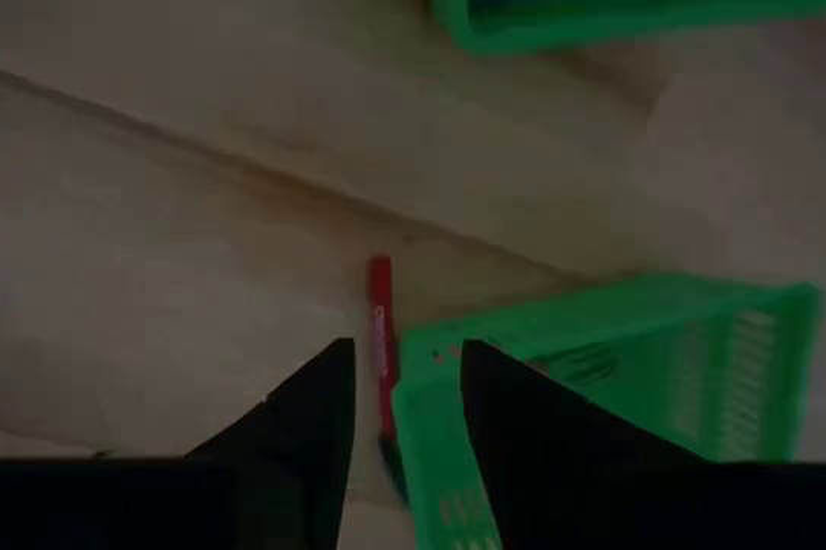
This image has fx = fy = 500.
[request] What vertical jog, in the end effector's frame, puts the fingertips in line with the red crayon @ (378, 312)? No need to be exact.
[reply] down 0.03 m
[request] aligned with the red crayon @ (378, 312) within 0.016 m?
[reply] no
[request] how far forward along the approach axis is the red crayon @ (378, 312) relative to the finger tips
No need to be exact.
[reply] 0.10 m
